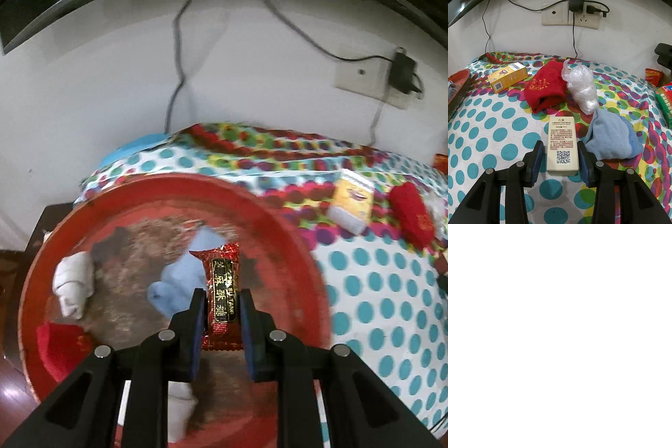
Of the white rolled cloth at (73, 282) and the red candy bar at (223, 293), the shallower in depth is the red candy bar.
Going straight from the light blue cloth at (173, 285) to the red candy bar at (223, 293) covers 7 cm.
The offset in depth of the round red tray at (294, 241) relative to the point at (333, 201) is -4 cm.
